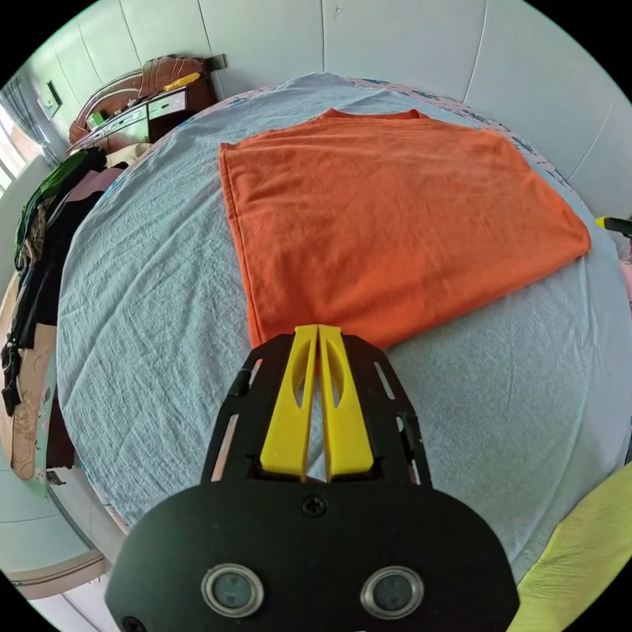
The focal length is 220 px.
relative depth the surface at (211, 144) wrt the surface at (169, 447) ... 21.8 cm
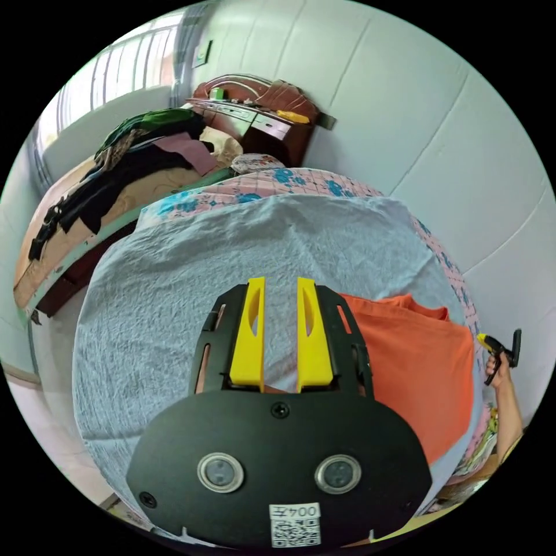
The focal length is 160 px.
relative depth the surface at (359, 176) wrt the surface at (235, 226) ... 60.4 cm
